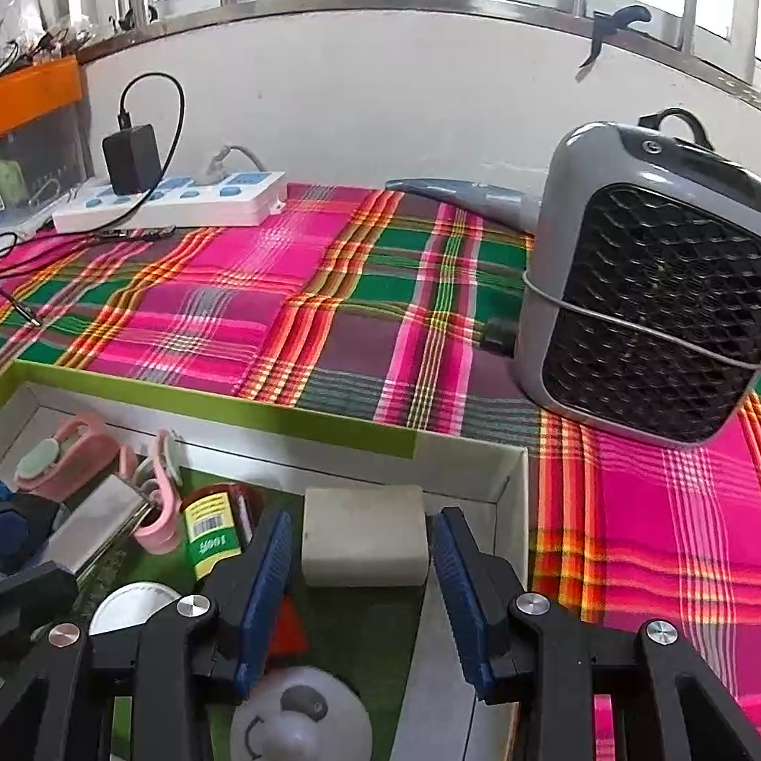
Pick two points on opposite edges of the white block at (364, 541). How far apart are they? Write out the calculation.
Physical span ≈ 3.3 cm
Endpoints: (364, 487), (365, 586)
Span in pixels = √((365 − 364)² + (586 − 487)²) = 99 px
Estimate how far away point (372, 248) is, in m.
0.30
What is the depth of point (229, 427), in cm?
16.4
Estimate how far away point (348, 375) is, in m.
0.21
